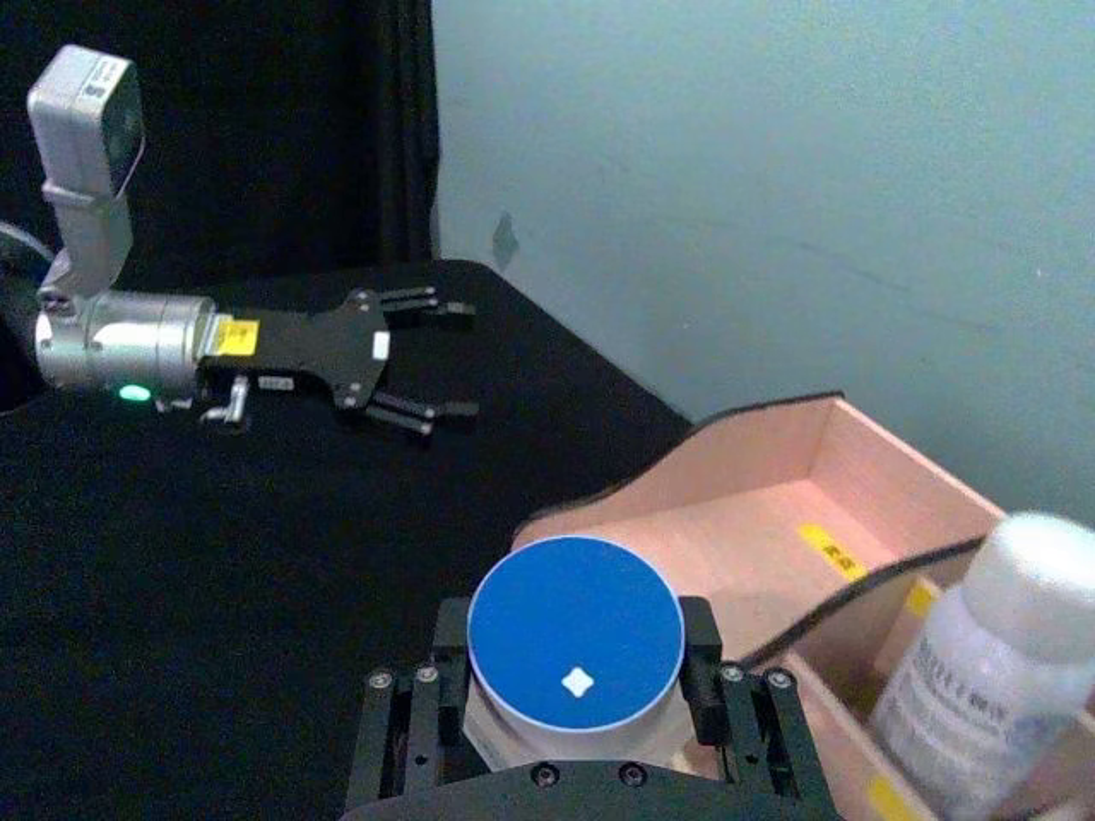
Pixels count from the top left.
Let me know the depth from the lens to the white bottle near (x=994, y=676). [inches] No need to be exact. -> 7 inches.
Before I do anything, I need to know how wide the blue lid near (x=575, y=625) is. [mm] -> 45 millimetres.
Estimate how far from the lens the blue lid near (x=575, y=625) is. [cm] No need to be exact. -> 14 centimetres.
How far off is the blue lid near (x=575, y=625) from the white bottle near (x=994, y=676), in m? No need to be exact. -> 0.13 metres.
